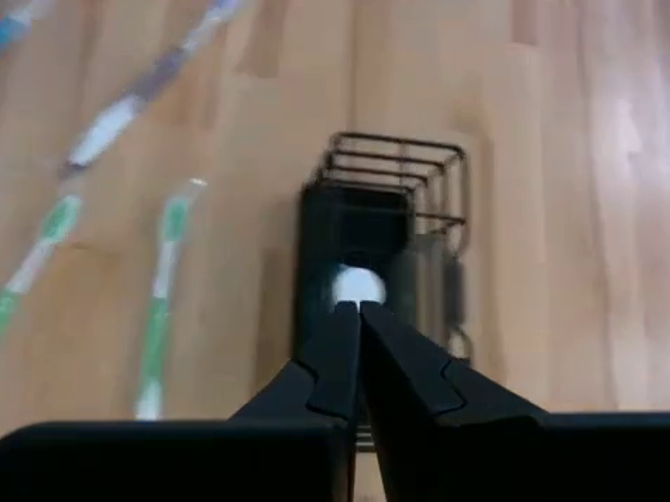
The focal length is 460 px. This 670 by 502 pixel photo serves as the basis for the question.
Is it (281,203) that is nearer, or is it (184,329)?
(184,329)

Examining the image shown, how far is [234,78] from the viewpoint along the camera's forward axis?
32.5cm

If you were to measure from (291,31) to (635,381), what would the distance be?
378mm

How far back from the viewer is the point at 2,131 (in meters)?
0.278

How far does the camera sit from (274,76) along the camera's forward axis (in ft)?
1.089

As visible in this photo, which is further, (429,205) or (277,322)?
(429,205)

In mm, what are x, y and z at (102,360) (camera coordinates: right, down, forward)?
(-140, 66, 272)

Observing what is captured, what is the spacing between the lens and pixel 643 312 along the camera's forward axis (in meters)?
0.375

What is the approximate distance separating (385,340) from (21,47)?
0.334m

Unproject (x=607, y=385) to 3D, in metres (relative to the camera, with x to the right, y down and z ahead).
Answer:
(0.208, 0.103, 0.356)

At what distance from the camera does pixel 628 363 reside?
36.4 cm

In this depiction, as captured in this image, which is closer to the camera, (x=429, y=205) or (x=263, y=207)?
(x=263, y=207)

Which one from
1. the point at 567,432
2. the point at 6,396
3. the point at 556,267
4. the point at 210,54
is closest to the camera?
the point at 567,432

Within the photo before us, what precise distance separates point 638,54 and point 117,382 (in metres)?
0.510

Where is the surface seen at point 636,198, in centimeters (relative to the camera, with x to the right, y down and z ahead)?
(25.7, -4.5, 39.5)

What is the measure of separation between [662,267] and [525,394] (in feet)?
0.558

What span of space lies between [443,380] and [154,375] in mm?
252

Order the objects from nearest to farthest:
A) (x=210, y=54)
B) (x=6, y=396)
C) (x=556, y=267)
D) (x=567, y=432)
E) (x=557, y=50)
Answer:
(x=567, y=432) < (x=6, y=396) < (x=210, y=54) < (x=556, y=267) < (x=557, y=50)

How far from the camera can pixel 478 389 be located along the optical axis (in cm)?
6.4

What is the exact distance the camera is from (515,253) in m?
0.355

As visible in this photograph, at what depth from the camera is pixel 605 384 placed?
35.6 cm

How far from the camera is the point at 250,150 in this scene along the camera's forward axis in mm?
318

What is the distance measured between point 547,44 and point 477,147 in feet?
0.423
